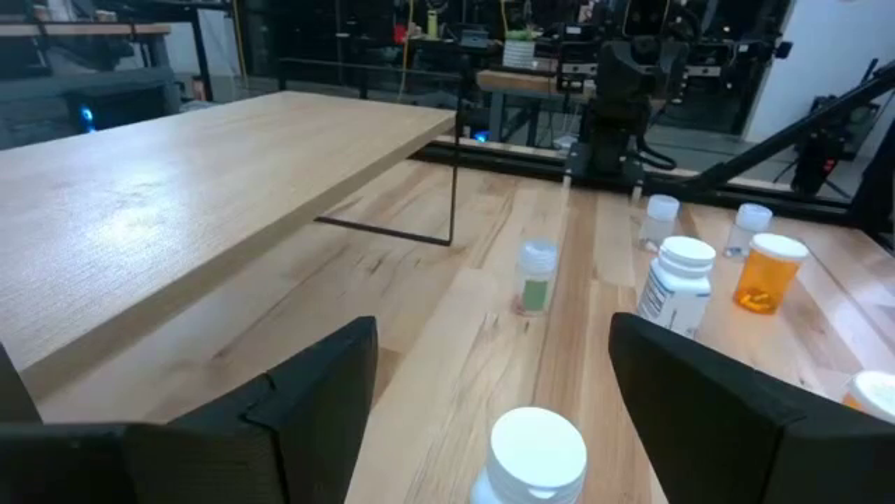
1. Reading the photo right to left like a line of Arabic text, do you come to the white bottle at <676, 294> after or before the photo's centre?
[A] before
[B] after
A
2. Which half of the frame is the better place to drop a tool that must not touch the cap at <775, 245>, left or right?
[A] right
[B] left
B
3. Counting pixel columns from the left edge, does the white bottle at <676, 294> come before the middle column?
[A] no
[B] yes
A
